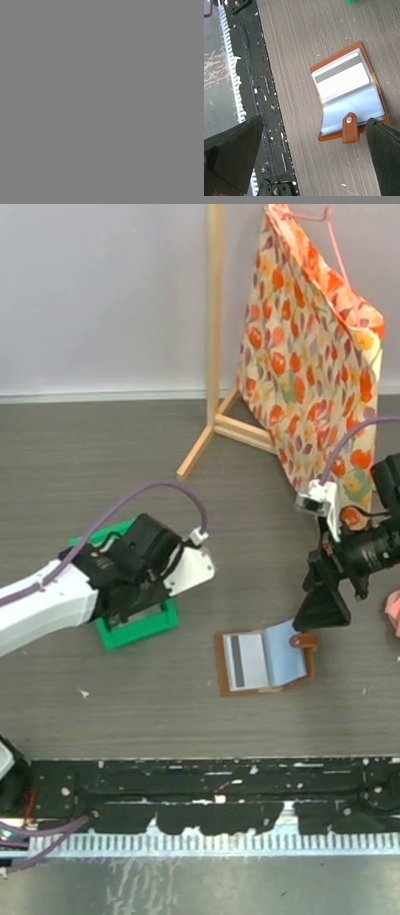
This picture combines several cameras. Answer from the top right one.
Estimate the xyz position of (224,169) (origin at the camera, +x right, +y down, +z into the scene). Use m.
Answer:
(-0.039, 0.036, 0.093)

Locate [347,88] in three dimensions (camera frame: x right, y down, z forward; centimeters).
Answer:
(7.5, -1.5, 28.3)

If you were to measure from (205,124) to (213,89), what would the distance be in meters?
0.10

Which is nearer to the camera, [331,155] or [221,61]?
[331,155]

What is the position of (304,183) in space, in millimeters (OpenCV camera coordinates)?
(6, 163, 335)

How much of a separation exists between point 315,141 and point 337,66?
141mm

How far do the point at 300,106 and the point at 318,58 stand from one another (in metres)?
0.10

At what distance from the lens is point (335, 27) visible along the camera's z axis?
30.9 cm

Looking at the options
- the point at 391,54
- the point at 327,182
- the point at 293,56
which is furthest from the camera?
the point at 293,56

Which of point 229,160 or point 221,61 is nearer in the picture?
point 229,160

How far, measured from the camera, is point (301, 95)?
1.132ft

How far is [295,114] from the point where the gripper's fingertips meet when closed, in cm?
20.4

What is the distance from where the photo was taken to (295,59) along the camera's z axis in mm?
356

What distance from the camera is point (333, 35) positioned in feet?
1.02

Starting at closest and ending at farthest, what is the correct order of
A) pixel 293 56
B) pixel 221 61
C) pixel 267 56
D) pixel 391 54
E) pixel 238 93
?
pixel 391 54, pixel 293 56, pixel 267 56, pixel 238 93, pixel 221 61

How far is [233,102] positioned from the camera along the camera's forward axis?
44.8 centimetres

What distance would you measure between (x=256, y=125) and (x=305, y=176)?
239 mm

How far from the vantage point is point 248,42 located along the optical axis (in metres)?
0.43

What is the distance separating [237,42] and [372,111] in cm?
36.4

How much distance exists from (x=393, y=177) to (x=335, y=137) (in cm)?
15.5

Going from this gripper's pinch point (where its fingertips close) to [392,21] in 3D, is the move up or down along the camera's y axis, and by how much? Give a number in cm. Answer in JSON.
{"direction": "up", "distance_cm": 13.7}

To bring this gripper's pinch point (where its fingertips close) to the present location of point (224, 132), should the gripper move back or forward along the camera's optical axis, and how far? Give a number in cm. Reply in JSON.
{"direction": "back", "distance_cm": 3.8}

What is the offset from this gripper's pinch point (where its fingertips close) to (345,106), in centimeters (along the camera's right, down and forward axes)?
(5.8, -0.6, 12.0)

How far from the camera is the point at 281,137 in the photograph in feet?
1.21

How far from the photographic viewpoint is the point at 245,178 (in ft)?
0.39

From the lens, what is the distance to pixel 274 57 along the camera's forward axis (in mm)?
386

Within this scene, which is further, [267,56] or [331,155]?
[267,56]
